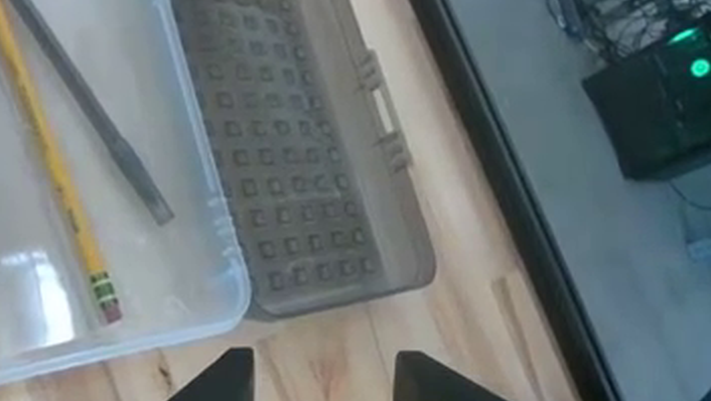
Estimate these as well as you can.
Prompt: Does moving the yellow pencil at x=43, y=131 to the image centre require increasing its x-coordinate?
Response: yes

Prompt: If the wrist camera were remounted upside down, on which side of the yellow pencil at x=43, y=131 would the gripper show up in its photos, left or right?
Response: left

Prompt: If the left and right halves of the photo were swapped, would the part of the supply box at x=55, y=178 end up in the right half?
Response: yes

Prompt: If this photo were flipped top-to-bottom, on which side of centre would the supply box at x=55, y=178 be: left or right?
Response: left

